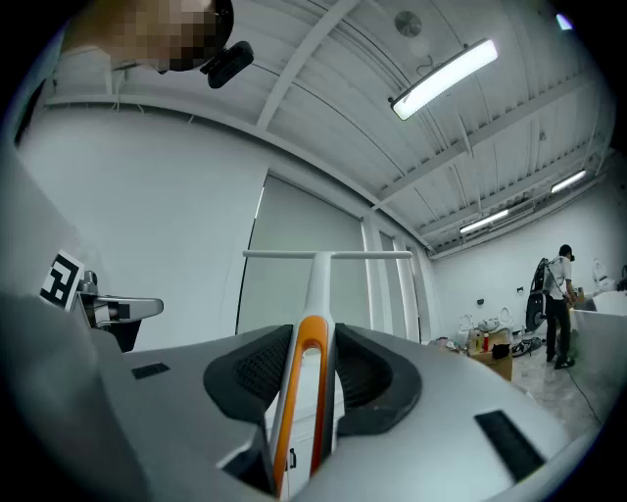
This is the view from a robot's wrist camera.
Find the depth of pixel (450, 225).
2.42 m.
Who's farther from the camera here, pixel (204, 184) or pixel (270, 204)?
Pixel (270, 204).
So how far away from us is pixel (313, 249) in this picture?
1.44 m.
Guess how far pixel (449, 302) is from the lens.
3.02 m.
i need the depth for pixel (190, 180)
0.83 m.
